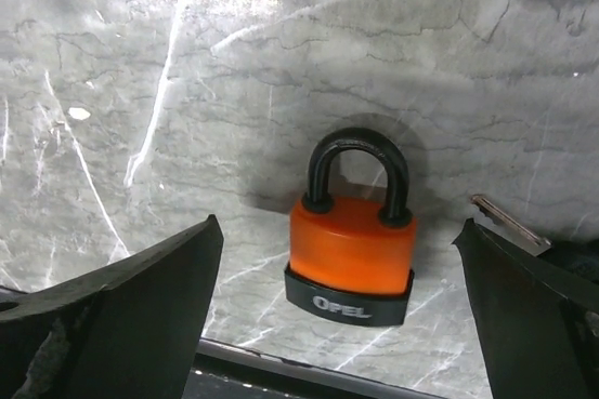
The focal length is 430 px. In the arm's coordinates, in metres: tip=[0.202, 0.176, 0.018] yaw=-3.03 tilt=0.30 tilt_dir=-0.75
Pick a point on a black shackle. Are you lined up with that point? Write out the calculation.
Black shackle: at (352, 138)
Going straight down, the gripper lands at: (339, 229)
Gap right in the picture ≈ 0.004 m
Gap up in the picture ≈ 0.037 m
Picture right, in the arm's axes = (cos(yaw), sin(yaw)) = (cos(-3.03), sin(-3.03)) = (-0.994, -0.111)
Picture up, in the arm's axes = (-sin(yaw), cos(yaw)) = (0.111, -0.994)
Move = gap right × picture right + gap up × picture up = 0.004 × (-0.994, -0.111) + 0.037 × (0.111, -0.994) = (0.000, -0.037) m
New position = tip + move = (0.202, 0.176) + (0.000, -0.037) = (0.202, 0.139) m
Length of the move = √(0.000² + (-0.037)²) = 0.037 m
Lined up (within 0.02 m)? 0.037 ≥ 0.02, so no
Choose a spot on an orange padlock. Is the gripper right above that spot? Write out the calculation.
Orange padlock: at (348, 274)
Going straight down, the gripper lands at: (339, 229)
Gap right in the picture ≈ 0.005 m
Gap up in the picture ≈ -0.007 m
Picture right, in the arm's axes = (cos(yaw), sin(yaw)) = (cos(-3.03), sin(-3.03)) = (-0.994, -0.111)
Picture up, in the arm's axes = (-sin(yaw), cos(yaw)) = (0.111, -0.994)
Move = gap right × picture right + gap up × picture up = 0.005 × (-0.994, -0.111) + (-0.007) × (0.111, -0.994) = (-0.006, 0.006) m
New position = tip + move = (0.202, 0.176) + (-0.006, 0.006) = (0.196, 0.182) m
Length of the move = √((-0.006)² + 0.006²) = 0.008 m
Lined up (within 0.02 m)? 0.008 < 0.02, so yes
